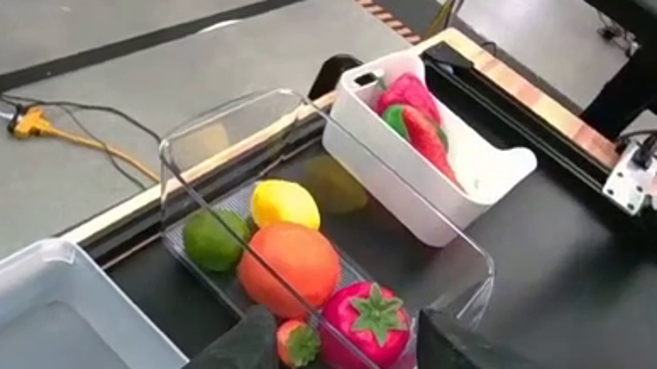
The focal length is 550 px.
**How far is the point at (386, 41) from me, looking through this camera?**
Looks like 265.9 cm.

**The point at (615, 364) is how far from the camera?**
Maybe 53.8 cm.

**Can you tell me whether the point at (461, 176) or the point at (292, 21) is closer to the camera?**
The point at (461, 176) is nearer.

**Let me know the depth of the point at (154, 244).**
The point at (154, 244) sits about 44.3 cm away.

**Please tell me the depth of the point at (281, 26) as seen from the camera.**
The depth is 244.7 cm.

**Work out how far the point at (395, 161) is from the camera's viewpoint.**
Roughly 54.0 cm.

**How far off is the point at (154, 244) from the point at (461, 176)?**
I'd say 33.5 cm.

